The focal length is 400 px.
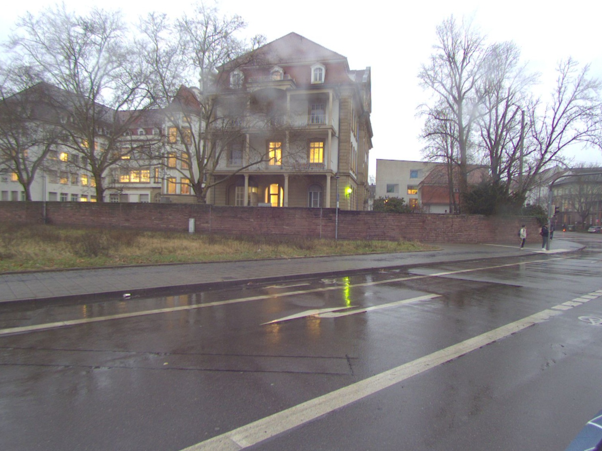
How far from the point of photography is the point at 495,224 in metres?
33.9

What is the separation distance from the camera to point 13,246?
1174 centimetres

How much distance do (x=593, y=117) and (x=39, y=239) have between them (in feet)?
140

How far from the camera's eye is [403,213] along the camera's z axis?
31.0 metres

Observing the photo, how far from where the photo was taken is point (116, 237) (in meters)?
17.7

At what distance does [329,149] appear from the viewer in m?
40.4

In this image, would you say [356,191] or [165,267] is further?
[356,191]

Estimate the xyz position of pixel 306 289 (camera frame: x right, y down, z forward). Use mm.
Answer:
(122, 1439, 9329)

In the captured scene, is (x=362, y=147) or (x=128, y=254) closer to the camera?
(x=128, y=254)

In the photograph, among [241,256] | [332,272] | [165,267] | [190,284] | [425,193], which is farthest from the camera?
[425,193]

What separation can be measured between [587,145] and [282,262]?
31766 millimetres

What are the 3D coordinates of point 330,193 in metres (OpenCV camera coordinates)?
(3.02, -3.16, 40.53)

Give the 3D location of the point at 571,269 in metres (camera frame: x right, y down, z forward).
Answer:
(10.08, 1.58, 15.40)

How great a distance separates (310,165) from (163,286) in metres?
36.1

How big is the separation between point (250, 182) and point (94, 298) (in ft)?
117

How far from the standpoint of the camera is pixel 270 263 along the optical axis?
1318 cm

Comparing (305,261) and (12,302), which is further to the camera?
(305,261)

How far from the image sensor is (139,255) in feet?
41.2

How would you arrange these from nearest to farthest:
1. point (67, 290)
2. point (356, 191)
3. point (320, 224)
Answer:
point (67, 290)
point (320, 224)
point (356, 191)

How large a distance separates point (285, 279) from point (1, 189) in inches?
2770

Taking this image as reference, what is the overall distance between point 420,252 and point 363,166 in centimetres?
3798

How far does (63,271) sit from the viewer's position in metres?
9.56

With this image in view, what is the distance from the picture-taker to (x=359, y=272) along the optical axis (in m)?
13.1
